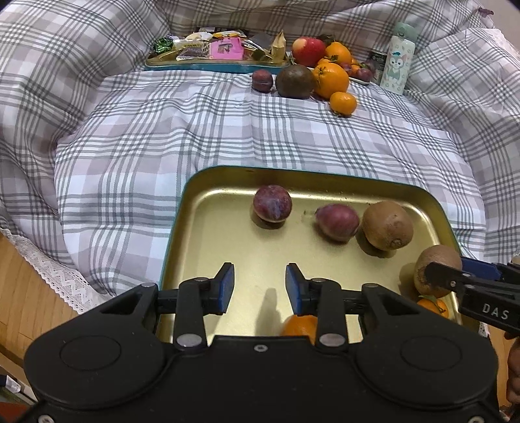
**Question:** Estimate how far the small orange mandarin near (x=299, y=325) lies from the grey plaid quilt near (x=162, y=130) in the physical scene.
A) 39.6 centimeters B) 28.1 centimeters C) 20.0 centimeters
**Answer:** B) 28.1 centimeters

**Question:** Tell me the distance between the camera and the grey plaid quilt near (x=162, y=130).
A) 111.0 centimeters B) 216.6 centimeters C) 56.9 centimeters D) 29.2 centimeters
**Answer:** D) 29.2 centimeters

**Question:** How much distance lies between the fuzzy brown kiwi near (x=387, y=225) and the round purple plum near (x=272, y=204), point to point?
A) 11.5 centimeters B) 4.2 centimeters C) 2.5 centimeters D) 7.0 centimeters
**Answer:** A) 11.5 centimeters

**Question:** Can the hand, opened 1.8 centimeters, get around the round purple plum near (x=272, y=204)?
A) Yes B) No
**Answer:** B) No

